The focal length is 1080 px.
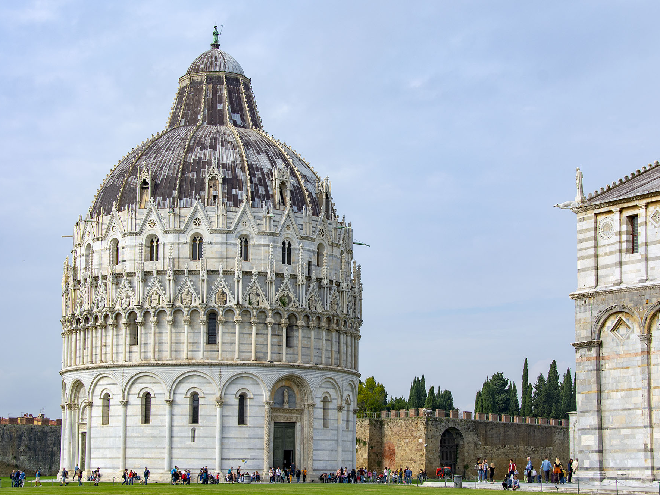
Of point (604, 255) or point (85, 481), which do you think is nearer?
point (604, 255)

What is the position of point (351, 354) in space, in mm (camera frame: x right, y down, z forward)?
(1515, 7605, 77177)

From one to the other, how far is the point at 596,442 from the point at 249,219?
3417 centimetres

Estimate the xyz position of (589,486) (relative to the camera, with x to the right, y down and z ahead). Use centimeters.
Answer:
(1005, 925, 4182)

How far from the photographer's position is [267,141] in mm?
79169

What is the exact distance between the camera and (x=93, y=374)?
72.9 meters

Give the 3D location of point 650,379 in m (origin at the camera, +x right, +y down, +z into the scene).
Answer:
(12.63, 5.18, 42.51)

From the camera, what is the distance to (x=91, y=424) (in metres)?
72.6

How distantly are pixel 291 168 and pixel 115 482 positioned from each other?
81.4 ft

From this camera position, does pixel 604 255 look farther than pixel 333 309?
No

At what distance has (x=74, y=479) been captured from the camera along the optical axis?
7259 centimetres

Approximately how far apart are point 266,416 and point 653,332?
33.3 metres

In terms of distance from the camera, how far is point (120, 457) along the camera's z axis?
70249 millimetres

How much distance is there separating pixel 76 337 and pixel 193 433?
39.4 ft

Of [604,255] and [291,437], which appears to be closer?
[604,255]

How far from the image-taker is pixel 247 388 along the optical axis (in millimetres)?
70363

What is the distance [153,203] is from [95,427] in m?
15.5

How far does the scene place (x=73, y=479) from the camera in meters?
72.7

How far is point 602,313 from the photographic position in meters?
44.2

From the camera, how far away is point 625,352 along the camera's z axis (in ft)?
142

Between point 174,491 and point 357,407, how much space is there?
31391mm
